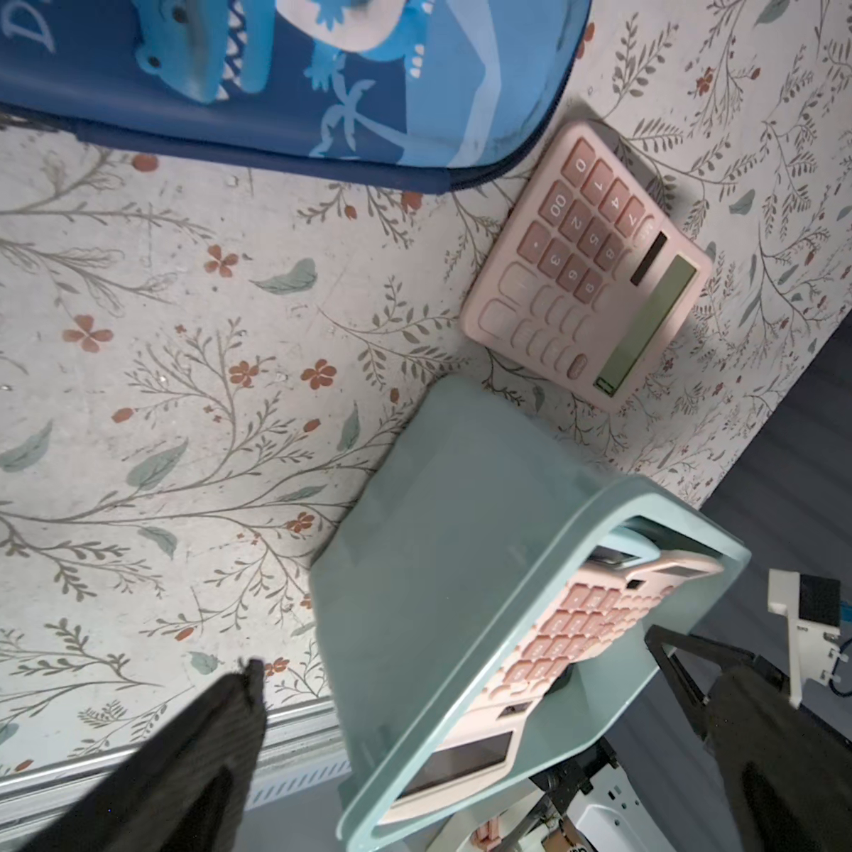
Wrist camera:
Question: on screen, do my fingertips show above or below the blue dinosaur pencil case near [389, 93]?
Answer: below

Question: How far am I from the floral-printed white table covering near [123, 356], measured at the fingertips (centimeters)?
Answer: 18.9 cm

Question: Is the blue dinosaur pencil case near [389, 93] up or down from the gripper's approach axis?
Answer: up

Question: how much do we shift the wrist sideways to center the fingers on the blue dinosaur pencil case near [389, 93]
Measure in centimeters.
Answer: 3.1 cm left

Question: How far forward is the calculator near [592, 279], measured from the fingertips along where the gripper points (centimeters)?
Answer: 23.5 cm

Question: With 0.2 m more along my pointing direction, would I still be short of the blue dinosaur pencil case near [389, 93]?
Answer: nope

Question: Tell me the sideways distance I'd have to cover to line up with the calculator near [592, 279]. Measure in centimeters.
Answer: 6.8 cm right

